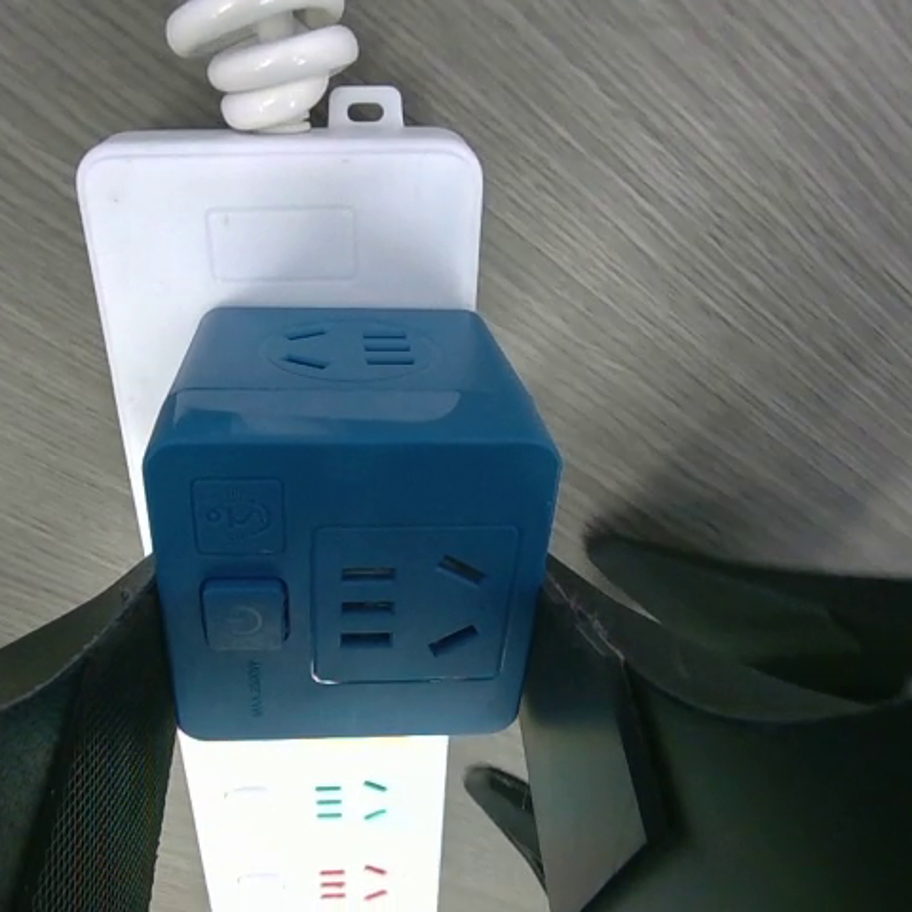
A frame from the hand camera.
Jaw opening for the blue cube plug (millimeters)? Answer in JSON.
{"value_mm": 58}
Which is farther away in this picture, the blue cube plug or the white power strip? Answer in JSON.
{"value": "white power strip"}
